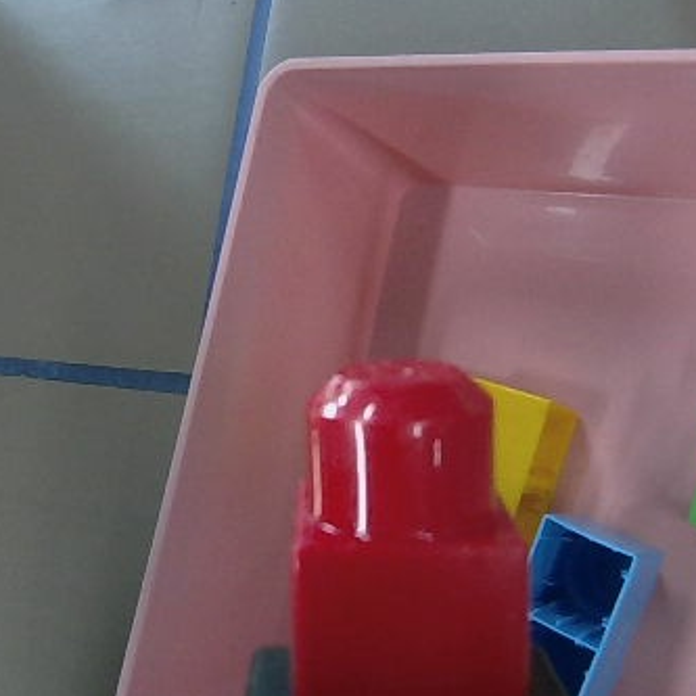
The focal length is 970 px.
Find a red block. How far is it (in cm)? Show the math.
Location: (412, 646)
Edges: (293, 587), (527, 587)
Size in pixels = 527 - 293 = 234 px
Actual size: about 3.3 cm
Depth = focal length * actual size / size in pixels = 970 * 3.3 / 234 = 13.7 cm
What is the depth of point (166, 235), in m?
0.498
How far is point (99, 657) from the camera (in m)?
0.470
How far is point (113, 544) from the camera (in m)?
0.477
